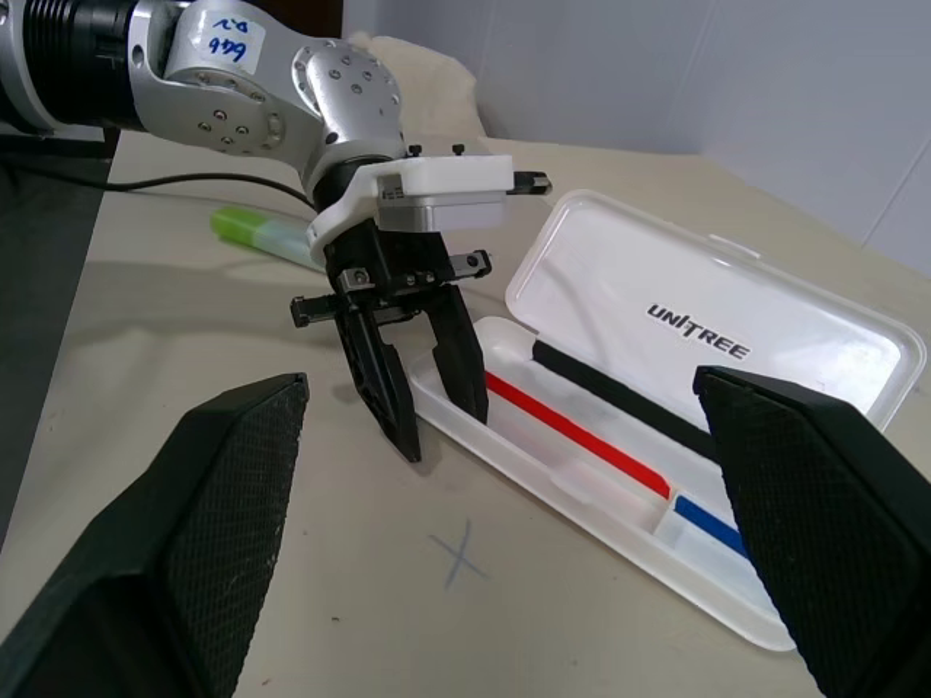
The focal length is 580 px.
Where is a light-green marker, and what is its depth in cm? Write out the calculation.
Position in the image: (259, 230)
Edge pixels: (264, 251), (277, 214)
Span in the image = sqrt((277 - 264)^2 + (251 - 214)^2) = 39 px
True span: about 2.7 cm
Distance = focal length * true span / span in the image = 580 * 2.7 / 39 = 40.2 cm
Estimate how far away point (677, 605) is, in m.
0.223
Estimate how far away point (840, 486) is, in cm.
6.6
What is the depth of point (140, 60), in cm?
24.1
